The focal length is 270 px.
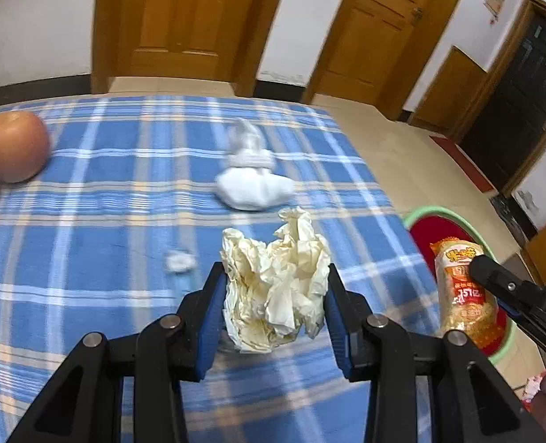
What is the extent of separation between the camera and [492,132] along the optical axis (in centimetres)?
197.0

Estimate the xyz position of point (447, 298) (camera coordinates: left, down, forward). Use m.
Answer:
(-0.116, 0.054, 0.151)

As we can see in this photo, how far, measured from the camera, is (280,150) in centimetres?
30.3

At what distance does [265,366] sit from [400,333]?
0.374 ft

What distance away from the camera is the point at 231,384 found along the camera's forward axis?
145mm

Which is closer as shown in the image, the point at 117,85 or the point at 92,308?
the point at 92,308

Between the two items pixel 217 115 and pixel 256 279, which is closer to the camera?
pixel 256 279

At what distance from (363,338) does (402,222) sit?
24.6 cm

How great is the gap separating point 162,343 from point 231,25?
173.8 cm

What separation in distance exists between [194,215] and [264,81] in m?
1.529

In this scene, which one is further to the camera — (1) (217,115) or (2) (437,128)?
(2) (437,128)

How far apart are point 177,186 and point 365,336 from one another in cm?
20.2

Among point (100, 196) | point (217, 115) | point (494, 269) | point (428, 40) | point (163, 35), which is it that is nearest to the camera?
point (494, 269)

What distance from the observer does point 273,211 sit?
24.4 centimetres

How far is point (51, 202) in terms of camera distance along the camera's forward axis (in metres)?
0.176

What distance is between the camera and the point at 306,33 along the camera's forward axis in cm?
128.5

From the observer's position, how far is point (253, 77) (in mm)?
1452

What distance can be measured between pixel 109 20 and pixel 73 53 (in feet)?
0.864

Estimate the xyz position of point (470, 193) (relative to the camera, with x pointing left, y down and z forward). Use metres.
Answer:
(-1.537, -0.187, 1.707)

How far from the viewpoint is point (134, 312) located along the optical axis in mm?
154

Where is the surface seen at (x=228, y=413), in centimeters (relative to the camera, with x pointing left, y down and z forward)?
(2.7, 11.6, 13.2)

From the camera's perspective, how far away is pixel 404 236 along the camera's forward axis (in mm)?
273

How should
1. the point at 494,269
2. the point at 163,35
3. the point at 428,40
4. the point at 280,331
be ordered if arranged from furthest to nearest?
1. the point at 428,40
2. the point at 163,35
3. the point at 494,269
4. the point at 280,331
